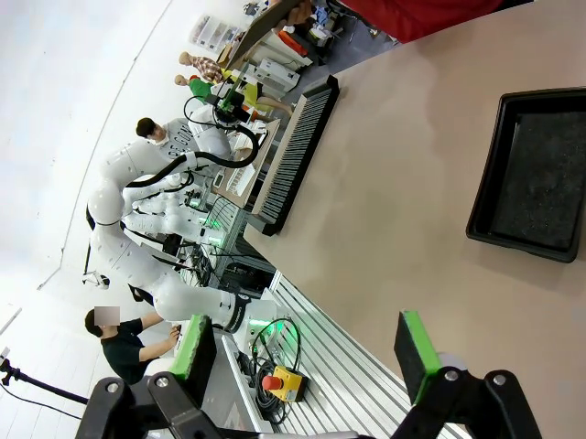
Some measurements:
Camera-to-point at (352, 228) range, in centimeters?
59 centimetres
Camera-to-rack seen at (298, 151) range, in centimeters?
92 centimetres
Camera-to-tray seen at (531, 178) range, in centimeters?
29 centimetres
Camera-to-point at (234, 282) range, in centimeters?
254 centimetres
Camera-to-point at (406, 263) range, in centimeters?
44 centimetres
Camera-to-point at (92, 92) range, in centimeters?
406 centimetres
In this picture, how far from the camera is the point at (63, 190), in centimeters?
429 centimetres
Tell me the distance from the viewpoint to the point at (76, 148). Give it in centimeters.
421 centimetres
